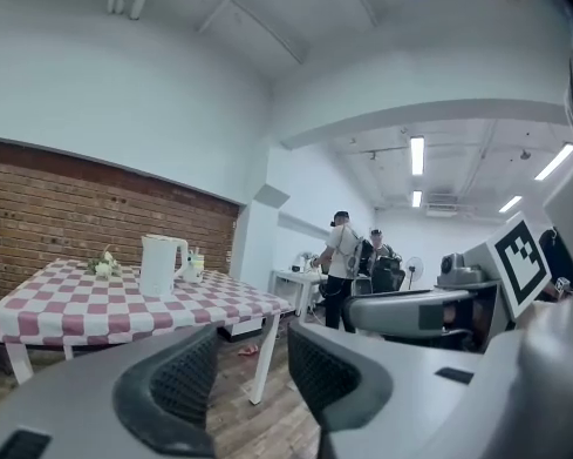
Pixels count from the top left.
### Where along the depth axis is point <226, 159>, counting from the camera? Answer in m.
1.494 m

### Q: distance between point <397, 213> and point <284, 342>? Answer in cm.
558.5 cm

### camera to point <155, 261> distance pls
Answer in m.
0.570 m

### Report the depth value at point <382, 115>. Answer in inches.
49.2 in

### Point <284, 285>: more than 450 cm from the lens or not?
no

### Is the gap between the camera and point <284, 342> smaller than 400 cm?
yes

